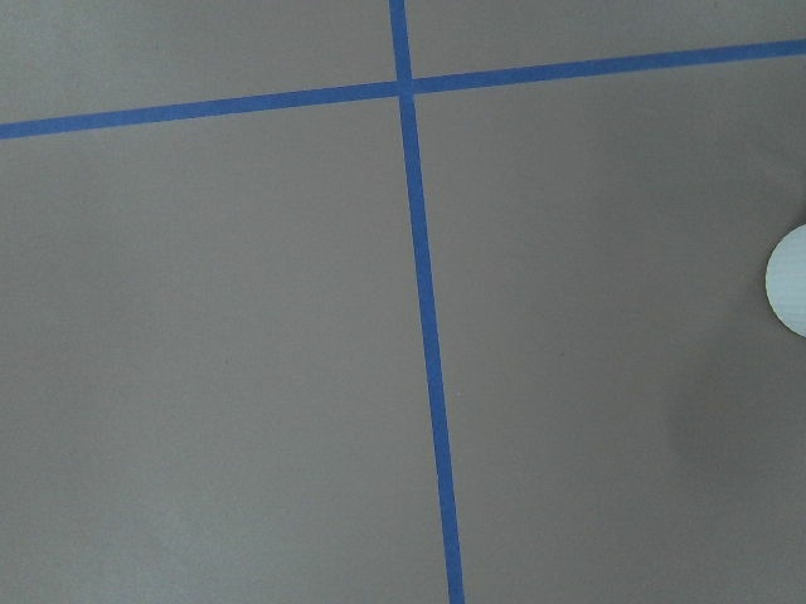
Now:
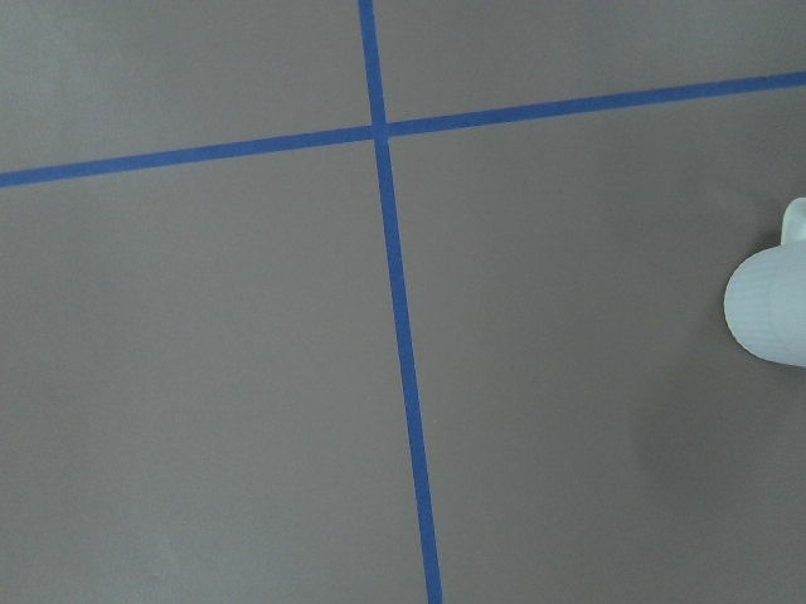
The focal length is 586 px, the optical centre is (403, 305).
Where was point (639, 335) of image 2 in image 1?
[673, 309]
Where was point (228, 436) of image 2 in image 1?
[241, 406]
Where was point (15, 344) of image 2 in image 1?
[18, 306]
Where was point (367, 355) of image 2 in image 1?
[387, 325]
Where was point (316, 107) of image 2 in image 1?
[338, 60]
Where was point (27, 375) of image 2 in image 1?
[30, 340]
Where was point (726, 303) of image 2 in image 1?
[768, 277]
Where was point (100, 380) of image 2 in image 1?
[107, 346]
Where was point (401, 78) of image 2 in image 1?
[429, 30]
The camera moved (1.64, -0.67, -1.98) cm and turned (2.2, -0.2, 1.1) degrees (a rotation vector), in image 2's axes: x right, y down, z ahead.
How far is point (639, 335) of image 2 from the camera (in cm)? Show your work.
In image 1: (673, 309)
Lens distortion: small
Corrected for the turn = (673, 309) rotated by (-2.2, 0.2, -1.1) degrees = (676, 326)
Shift in x = 676 − 639 = 37 px
Pixels from centre = 676 − 403 = 273 px
Depth = (focal length × move right − pixels from centre × move ahead) / shift = (586 × 1.64 − 273 × (-1.98)) / 37 = (961.04 − (-540.54)) / 37 = 1501.58 / 37 = 40.6 cm
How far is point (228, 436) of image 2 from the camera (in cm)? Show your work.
In image 1: (241, 406)
Lens distortion: small
Corrected for the turn = (241, 406) rotated by (-2.2, 0.2, -1.1) degrees = (244, 432)
Shift in x = 244 − 228 = 16 px
Pixels from centre = 244 − 403 = -159 px
Depth = (focal length × move right − pixels from centre × move ahead) / shift = (586 × 1.64 − (-159) × (-1.98)) / 16 = (961.04 − 314.82) / 16 = 646.22 / 16 = 40.4 cm
